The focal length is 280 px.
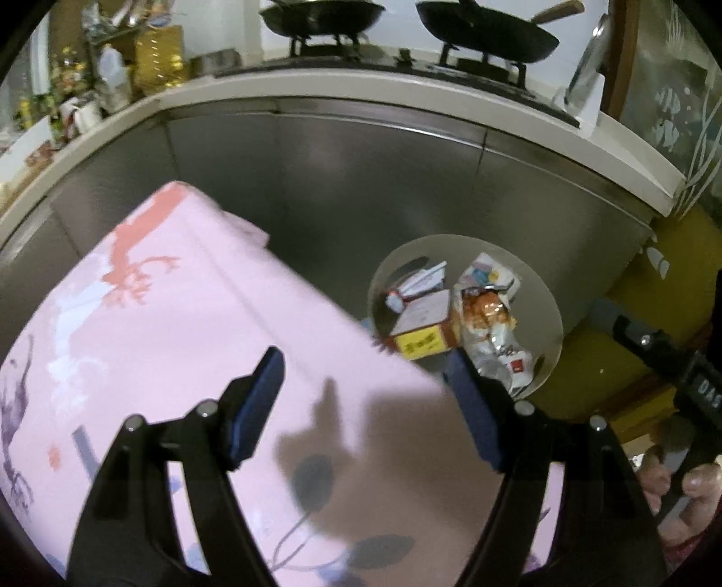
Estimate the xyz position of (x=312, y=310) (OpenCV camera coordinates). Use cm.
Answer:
(-4.0, 1.8, 20.9)

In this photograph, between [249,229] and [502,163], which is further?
[249,229]

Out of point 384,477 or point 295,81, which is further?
point 295,81

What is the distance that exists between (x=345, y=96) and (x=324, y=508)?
490 millimetres

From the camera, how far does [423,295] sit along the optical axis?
318 mm

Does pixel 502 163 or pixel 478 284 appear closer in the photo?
pixel 478 284

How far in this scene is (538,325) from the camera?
283 millimetres

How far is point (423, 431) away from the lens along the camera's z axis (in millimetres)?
162

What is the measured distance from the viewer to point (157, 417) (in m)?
0.147

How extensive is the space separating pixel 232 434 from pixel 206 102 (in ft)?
2.143

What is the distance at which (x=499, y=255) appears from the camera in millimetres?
322

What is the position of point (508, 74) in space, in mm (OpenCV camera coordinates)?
(330, -485, 436)

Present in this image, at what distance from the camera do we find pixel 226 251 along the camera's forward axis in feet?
0.798

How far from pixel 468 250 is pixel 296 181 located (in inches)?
14.54

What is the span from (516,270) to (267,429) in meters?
0.317

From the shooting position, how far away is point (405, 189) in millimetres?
462

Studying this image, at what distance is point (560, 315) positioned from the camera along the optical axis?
0.251 m

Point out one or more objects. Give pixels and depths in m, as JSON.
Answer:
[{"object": "yellow-edged brown box", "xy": [422, 325], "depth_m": 0.218}, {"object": "pink patterned cloth", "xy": [180, 338], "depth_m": 0.189}, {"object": "white counter", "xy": [406, 95], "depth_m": 0.332}, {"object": "orange snack bag", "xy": [489, 316], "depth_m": 0.269}, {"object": "round beige trash bin", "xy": [553, 316], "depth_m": 0.262}]
